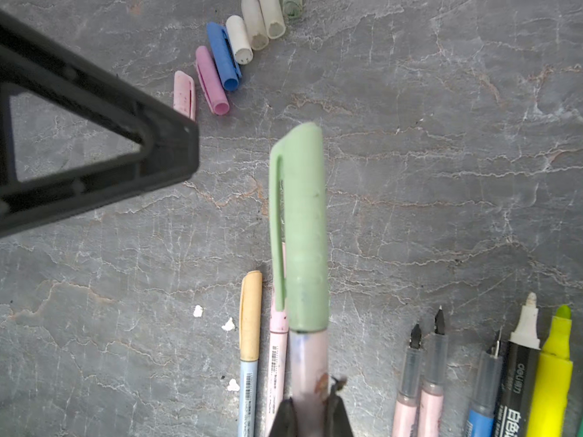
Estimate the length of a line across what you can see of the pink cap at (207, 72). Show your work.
True size ≈ 6.1 cm
Opposite edges: (198, 47), (222, 114)
Size in pixels = sqrt((222 - 198)^2 + (114 - 47)^2) = 71 px
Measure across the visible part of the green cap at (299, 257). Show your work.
True size ≈ 5.7 cm
Opposite edges: (294, 128), (302, 331)
Size in pixels = sqrt((302 - 294)^2 + (331 - 128)^2) = 203 px
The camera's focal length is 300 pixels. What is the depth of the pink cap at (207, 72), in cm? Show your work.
Distance from the camera = focal length * true size / size in pixels = 300 * 6.1 / 71 = 25.8 cm
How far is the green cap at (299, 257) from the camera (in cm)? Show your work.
Distance from the camera = focal length * true size / size in pixels = 300 * 5.7 / 203 = 8.4 cm
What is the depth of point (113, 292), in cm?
26.1
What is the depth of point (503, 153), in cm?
17.9
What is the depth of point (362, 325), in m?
0.193
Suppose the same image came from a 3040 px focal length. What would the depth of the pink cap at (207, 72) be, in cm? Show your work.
Distance from the camera = focal length * true size / size in pixels = 3040 * 6.1 / 71 = 261.2 cm
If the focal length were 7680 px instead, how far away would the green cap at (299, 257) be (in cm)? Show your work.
Distance from the camera = focal length * true size / size in pixels = 7680 * 5.7 / 203 = 215.6 cm
